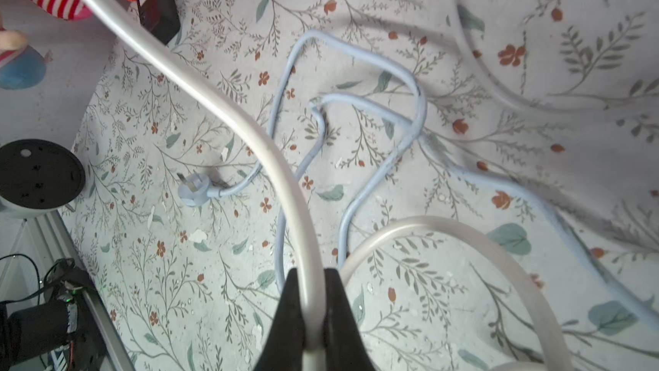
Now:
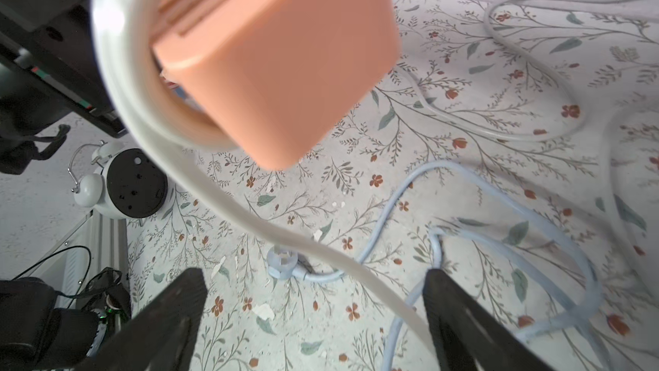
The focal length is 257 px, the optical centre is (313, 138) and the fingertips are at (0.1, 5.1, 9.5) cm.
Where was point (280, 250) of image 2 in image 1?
[188, 181]
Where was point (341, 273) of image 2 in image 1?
[250, 177]
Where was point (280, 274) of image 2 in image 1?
[194, 200]
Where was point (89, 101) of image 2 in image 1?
out of view
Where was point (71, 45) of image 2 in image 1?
out of view
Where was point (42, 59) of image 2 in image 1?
out of view
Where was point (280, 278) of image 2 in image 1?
[198, 203]
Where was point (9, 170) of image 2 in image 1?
out of view
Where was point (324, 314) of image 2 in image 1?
[244, 217]
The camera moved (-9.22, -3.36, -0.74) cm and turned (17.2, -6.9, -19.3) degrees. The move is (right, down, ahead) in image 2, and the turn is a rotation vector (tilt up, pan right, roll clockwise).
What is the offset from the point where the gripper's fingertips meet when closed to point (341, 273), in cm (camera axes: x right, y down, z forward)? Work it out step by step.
Match in image 1: (250, 177)
Lens distortion: small
Corrected for the turn = (250, 177) rotated by (-17.2, 6.9, 19.3) degrees = (255, 238)
Shift in x = 255 - 341 = -86 px
Pixels from centre = 255 - 313 = -58 px
Depth = (focal length * move right - pixels from centre * move ahead) / shift = (257 * (-9.22) - (-58) * (-0.74)) / (-86) = (-2369.54 - 42.92) / (-86) = -2412.46 / (-86) = 28.1 cm
Right of the camera ~ 3.1 cm
Down from the camera ~ 13.6 cm
Offset = (right, down, depth) - fingertips = (3.1, 13.6, 28.1) - (0.1, 5.1, 9.5) = (3.0, 8.5, 18.6) cm
Between the fingers? no
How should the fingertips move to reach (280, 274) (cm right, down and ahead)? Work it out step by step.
Match in image 1: (194, 200)
Lens distortion: small
Corrected for the turn = (194, 200) rotated by (-17.2, 6.9, 19.3) degrees = (193, 241)
Shift in x = 193 - 280 = -87 px
Pixels from centre = 193 - 313 = -120 px
Depth = (focal length * move right - pixels from centre * move ahead) / shift = (257 * (-9.22) - (-120) * (-0.74)) / (-87) = (-2369.54 - 88.8) / (-87) = -2458.34 / (-87) = 28.3 cm
Right of the camera ~ -3.6 cm
Down from the camera ~ 13.9 cm
Offset = (right, down, depth) - fingertips = (-3.6, 13.9, 28.3) - (0.1, 5.1, 9.5) = (-3.7, 8.8, 18.8) cm
Between the fingers? no
